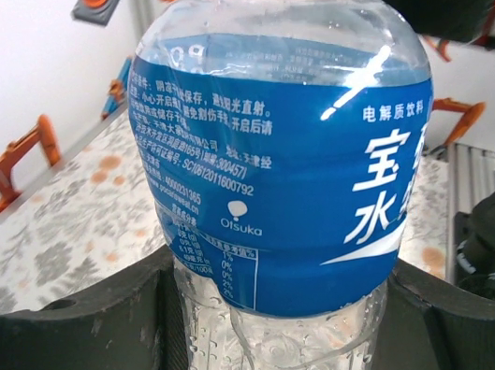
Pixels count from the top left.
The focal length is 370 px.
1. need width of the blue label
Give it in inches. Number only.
2.0
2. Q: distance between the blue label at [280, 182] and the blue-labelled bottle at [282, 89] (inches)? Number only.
0.6
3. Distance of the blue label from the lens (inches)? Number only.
2.2
